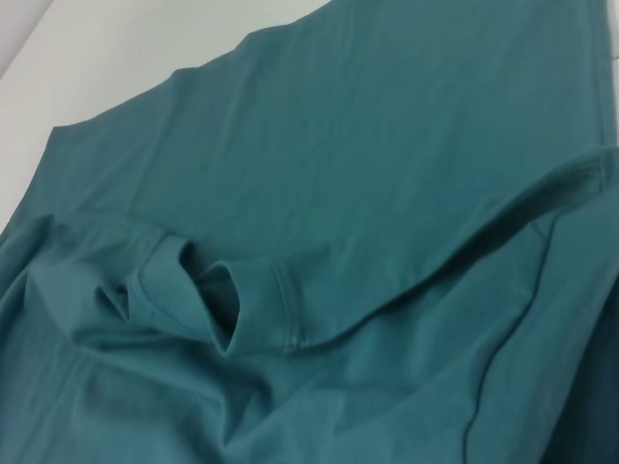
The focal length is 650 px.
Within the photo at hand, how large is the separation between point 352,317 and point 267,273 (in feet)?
0.22

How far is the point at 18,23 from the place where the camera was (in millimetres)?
1019

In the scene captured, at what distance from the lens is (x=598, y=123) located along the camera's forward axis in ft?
1.00

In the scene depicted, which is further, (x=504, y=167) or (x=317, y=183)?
(x=317, y=183)

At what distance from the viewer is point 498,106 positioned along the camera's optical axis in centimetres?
35.2

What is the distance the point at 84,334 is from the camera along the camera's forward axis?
0.44 m

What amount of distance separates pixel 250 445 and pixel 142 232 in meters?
0.22

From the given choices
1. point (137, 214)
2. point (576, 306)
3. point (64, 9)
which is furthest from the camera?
point (64, 9)

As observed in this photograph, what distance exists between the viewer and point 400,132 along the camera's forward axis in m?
0.39

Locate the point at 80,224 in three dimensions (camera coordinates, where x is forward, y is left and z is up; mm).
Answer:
(546, 187, 6)

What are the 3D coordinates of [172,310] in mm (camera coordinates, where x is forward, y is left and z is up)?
(398, 82, -48)

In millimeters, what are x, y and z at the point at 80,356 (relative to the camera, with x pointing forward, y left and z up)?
(436, 150, -82)

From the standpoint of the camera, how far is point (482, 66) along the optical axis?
38.1 cm

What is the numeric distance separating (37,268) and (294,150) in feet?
0.81

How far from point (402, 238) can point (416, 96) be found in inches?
4.33

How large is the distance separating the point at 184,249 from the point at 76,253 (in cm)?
13.1

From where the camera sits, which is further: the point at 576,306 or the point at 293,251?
the point at 293,251

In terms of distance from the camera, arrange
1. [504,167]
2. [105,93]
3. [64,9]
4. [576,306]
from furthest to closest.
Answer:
[64,9]
[105,93]
[504,167]
[576,306]

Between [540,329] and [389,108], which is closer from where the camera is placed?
[540,329]

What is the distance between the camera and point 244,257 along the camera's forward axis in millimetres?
396

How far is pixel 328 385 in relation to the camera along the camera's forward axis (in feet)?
0.99

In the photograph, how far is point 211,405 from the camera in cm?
34.1

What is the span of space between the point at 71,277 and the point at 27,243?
112 mm
